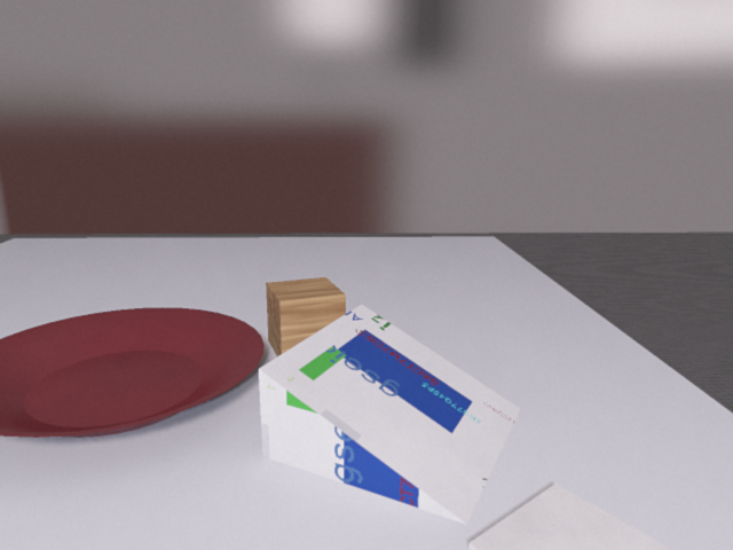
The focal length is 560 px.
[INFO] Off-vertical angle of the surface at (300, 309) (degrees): 0
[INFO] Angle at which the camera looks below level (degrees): 16
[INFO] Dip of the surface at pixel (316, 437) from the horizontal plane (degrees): 90
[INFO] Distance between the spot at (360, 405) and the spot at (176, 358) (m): 0.160
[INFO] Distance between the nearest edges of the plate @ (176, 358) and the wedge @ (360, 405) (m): 0.031
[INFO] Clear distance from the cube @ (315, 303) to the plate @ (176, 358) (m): 0.012
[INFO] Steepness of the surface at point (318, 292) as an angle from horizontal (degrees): 2
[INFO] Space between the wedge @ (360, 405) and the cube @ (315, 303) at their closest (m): 0.027
